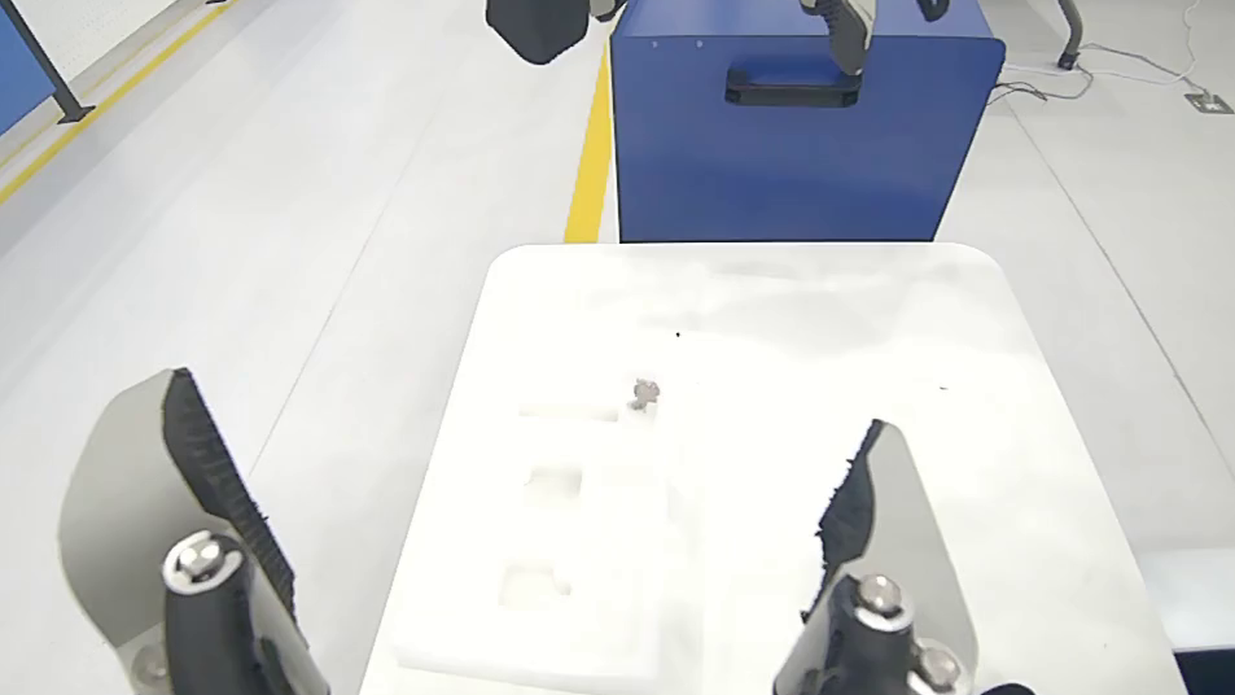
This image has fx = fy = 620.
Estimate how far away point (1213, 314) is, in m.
1.34
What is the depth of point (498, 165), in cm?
205.4
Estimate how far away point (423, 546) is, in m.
0.52
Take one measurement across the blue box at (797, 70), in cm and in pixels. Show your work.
Physical size ~ 40.7 cm
Opposite edges: (612, 78), (1001, 62)
Size in pixels = sqrt((1001 - 612)**2 + (78 - 62)**2) = 389 px
